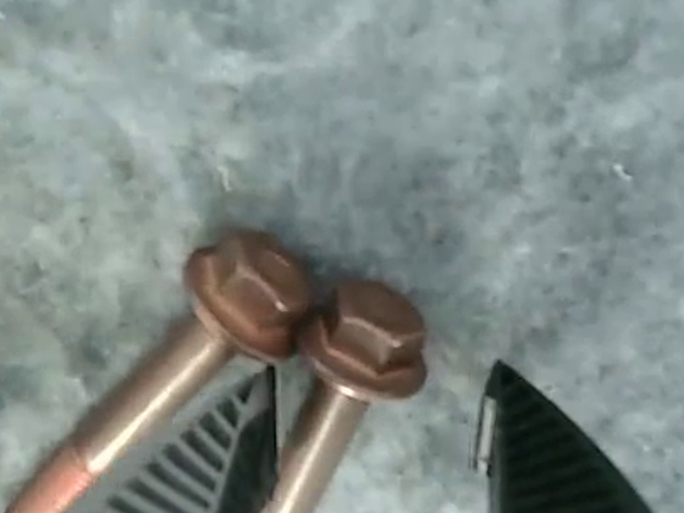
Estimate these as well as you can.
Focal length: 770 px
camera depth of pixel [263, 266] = 0.11 m
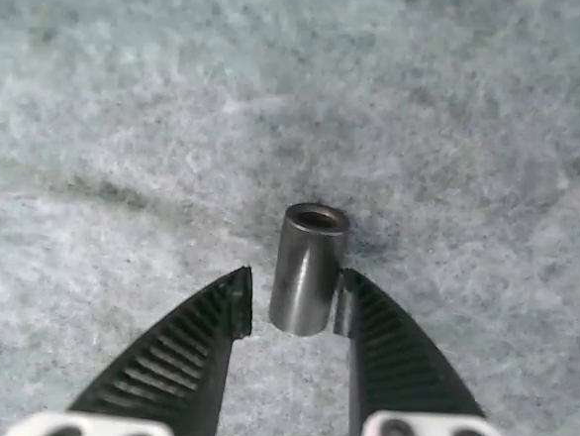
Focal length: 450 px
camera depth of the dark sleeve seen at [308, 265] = 0.12 m
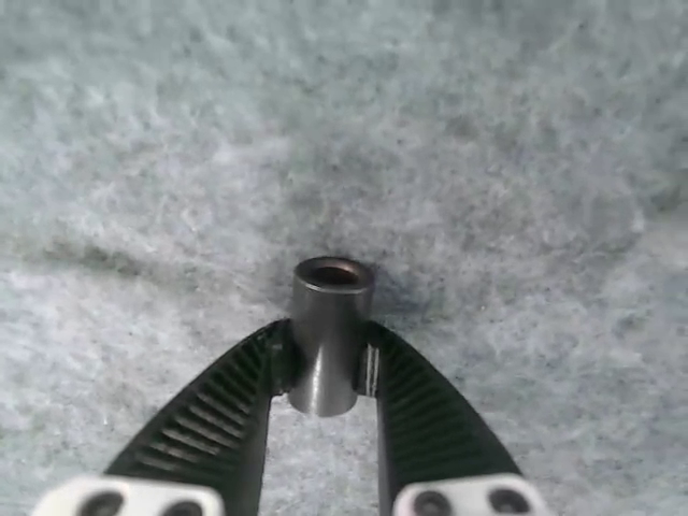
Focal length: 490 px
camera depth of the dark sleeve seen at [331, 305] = 0.10 m
